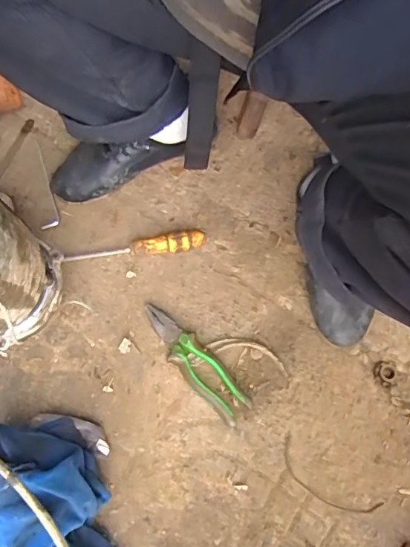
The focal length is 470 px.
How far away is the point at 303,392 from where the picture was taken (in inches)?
25.35

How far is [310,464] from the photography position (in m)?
0.61

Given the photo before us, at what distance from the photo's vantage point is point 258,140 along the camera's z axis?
2.569ft

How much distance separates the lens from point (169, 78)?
0.60 metres

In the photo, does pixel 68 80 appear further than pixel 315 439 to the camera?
No

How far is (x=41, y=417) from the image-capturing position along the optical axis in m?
0.56

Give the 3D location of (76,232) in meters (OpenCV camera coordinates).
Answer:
(-0.194, -0.059, 0.694)

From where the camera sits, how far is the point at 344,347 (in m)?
0.67

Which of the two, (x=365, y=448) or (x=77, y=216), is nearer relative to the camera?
(x=365, y=448)

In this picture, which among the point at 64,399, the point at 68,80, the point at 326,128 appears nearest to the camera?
the point at 326,128

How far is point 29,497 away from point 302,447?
35.2 cm

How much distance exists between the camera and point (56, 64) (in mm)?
507

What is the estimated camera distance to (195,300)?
675 mm

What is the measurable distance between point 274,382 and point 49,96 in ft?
1.52

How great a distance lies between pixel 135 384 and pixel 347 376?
0.29 meters

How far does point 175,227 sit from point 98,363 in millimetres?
235

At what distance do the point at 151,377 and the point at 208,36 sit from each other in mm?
417

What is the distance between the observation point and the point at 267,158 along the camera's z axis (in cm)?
76.6

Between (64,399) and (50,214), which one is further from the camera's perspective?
(50,214)

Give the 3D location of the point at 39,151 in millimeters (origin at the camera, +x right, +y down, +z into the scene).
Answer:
(-256, -184, 721)

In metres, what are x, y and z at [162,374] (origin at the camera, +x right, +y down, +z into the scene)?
(-0.060, 0.141, 0.634)

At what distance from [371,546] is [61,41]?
0.68 metres

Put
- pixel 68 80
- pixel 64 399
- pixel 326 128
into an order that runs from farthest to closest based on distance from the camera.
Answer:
pixel 64 399 > pixel 68 80 > pixel 326 128
